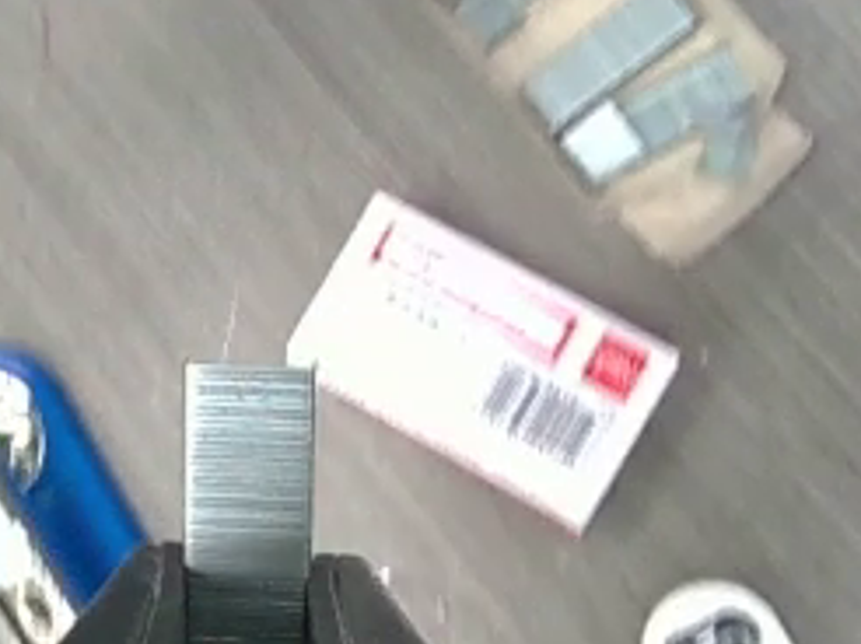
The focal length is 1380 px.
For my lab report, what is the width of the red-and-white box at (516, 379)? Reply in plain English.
Width-wise, the red-and-white box at (516, 379) comes in at 3.9 cm.

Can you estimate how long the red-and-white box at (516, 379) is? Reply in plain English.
The longest measurement of the red-and-white box at (516, 379) is around 6.8 cm.

